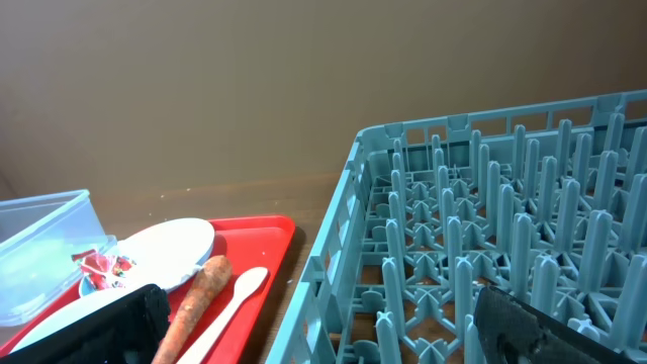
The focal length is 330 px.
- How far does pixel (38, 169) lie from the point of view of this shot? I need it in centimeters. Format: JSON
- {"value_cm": 80.3}
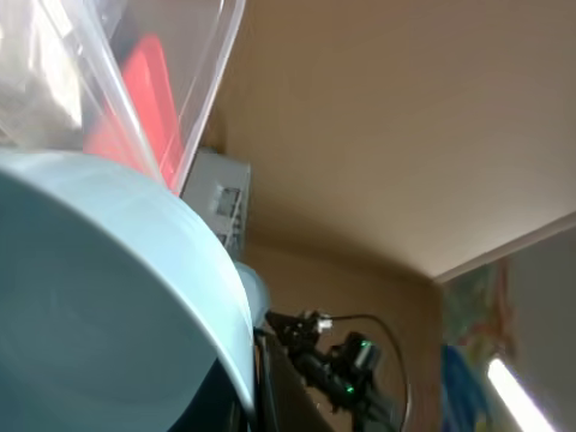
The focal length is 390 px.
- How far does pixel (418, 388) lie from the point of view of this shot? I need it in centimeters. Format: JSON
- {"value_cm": 108.9}
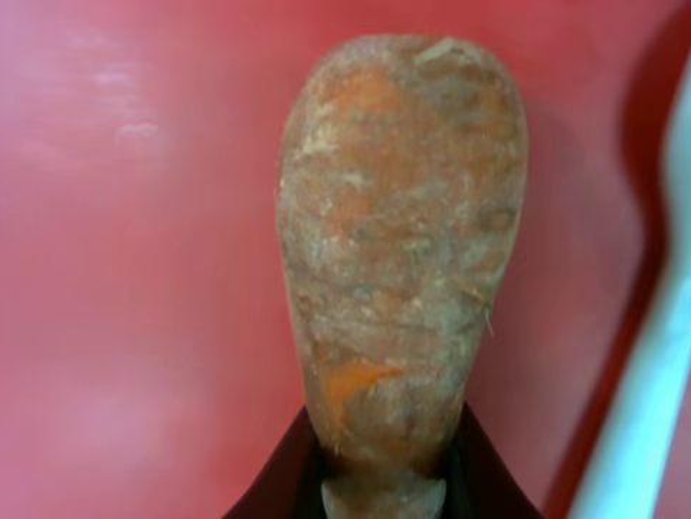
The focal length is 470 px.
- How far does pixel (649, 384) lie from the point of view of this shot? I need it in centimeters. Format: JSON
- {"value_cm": 9.8}
